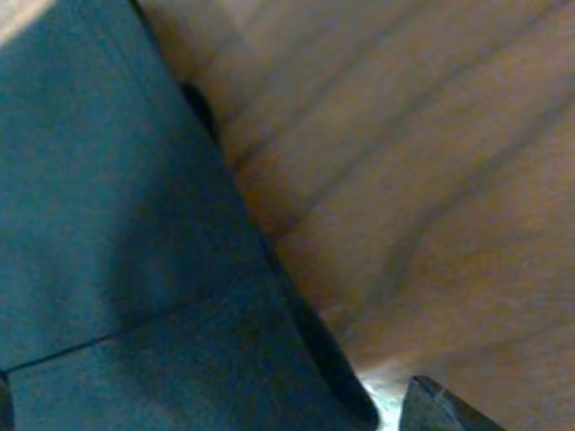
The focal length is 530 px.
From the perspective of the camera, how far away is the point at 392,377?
0.379ft

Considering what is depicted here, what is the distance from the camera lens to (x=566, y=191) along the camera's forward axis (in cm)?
10.8

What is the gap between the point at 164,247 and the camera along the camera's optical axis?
12.9 cm

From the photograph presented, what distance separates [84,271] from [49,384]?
0.114ft

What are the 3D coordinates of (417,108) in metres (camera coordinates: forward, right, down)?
(0.115, 0.026, -0.022)

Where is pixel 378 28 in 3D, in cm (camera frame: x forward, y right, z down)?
(11.7, 1.9, -4.0)

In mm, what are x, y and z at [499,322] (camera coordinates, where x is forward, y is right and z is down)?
(111, 41, 21)

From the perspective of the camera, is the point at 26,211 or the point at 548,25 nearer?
the point at 548,25

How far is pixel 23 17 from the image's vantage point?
14.3cm

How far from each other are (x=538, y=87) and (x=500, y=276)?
3.7 cm

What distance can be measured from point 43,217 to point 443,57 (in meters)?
0.106

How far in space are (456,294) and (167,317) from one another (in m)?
0.066

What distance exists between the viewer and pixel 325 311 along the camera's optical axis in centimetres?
11.9

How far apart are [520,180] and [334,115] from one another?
0.039m

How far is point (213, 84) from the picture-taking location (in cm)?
12.7

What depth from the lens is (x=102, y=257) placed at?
5.24 inches

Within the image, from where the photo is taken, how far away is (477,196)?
112 mm

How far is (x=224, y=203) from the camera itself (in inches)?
4.90

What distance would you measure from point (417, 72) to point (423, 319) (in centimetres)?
5.1

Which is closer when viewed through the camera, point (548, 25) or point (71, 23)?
point (548, 25)

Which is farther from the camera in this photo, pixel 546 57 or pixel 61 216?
pixel 61 216
